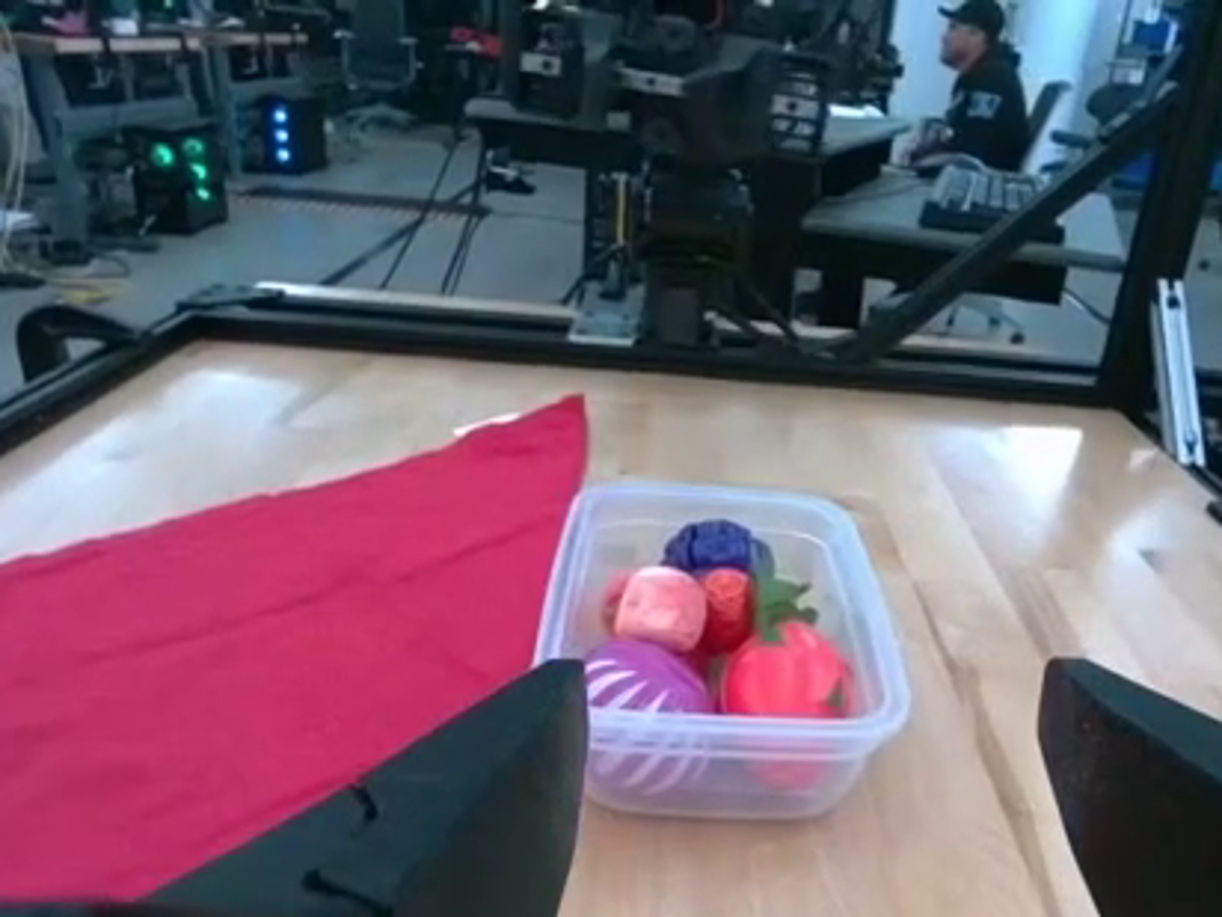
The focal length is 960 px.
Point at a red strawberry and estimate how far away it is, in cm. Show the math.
Position in the image: (731, 583)
Endpoints: (725, 568), (725, 651)
Apparent size = 651 − 568 = 83 px
Real size ≈ 3.1 cm
Depth = focal length × real size / apparent size = 960 × 3.1 / 83 = 35.9 cm
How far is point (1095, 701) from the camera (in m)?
0.092
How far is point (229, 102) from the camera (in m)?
4.195
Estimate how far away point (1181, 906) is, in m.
0.079
